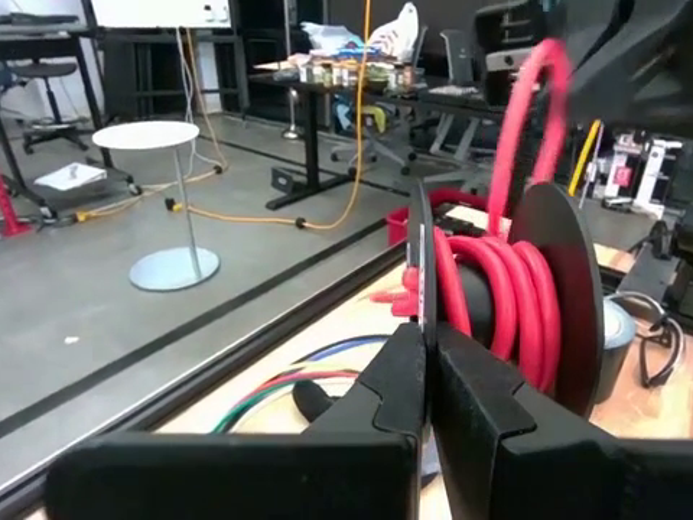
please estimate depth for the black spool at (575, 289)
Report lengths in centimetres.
10.9 cm
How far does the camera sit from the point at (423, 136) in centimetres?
349.1 cm
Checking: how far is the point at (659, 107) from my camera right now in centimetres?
18.6 cm
